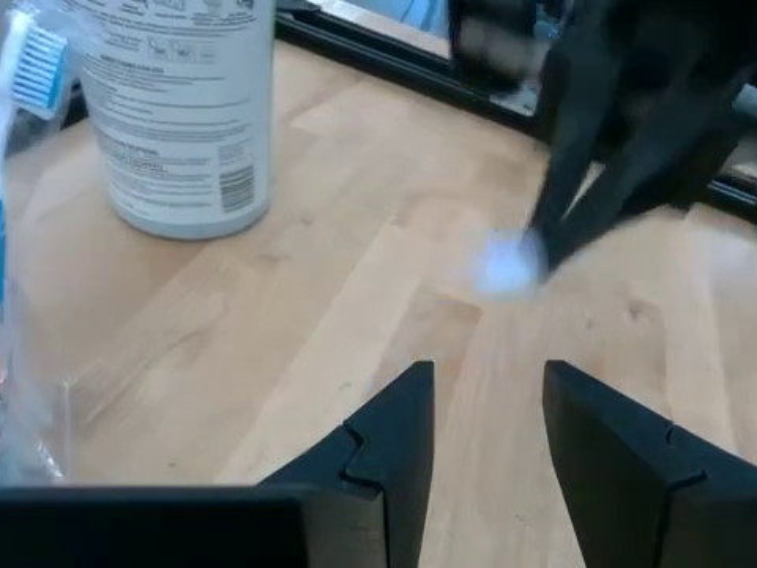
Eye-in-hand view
The toothbrush is located 0.187 m from the end effector's fingertips.
